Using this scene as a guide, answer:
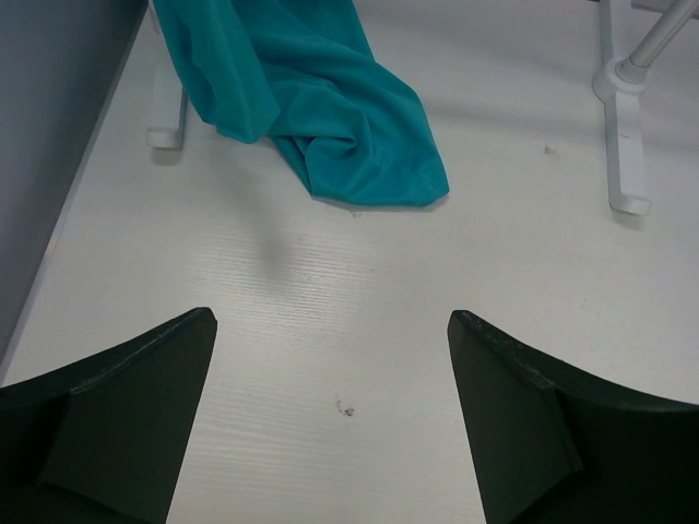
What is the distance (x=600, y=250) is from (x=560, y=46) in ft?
0.914

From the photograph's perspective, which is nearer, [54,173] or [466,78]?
[54,173]

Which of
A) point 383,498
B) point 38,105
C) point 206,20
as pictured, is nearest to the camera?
point 206,20

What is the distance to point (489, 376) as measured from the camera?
10.7 centimetres

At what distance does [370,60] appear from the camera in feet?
1.526

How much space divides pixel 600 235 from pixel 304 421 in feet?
1.163

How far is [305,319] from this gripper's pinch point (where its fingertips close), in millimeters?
242

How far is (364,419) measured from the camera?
36.3 centimetres

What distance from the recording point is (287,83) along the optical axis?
42.6 centimetres

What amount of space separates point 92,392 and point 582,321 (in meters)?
0.432

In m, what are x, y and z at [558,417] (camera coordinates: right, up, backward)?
(0.036, -0.025, -0.072)

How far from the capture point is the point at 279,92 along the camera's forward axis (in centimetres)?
42.4

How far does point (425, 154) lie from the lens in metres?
0.442

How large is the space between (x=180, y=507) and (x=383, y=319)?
22.4 centimetres

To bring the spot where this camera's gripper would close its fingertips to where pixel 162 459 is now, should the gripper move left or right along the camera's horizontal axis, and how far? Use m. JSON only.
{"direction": "left", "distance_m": 0.042}

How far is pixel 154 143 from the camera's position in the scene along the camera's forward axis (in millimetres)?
413

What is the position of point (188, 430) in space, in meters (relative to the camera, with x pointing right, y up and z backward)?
(-0.047, -0.049, -0.128)

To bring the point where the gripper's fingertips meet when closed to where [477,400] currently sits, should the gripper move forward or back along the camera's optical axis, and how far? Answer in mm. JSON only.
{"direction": "back", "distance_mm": 33}

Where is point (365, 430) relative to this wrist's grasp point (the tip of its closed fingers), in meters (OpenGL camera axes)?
(0.022, -0.120, -0.210)

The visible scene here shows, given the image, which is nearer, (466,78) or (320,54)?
(320,54)

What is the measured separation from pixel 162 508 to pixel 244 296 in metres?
0.285

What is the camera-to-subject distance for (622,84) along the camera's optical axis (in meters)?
0.487

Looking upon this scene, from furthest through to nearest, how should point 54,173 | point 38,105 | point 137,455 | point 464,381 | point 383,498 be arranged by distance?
1. point 54,173
2. point 38,105
3. point 383,498
4. point 464,381
5. point 137,455

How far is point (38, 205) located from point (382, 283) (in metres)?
0.336

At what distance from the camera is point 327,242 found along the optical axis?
16.29 inches

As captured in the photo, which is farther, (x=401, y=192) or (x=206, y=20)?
(x=401, y=192)

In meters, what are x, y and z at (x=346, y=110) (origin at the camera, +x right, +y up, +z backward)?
(0.002, 0.160, -0.433)
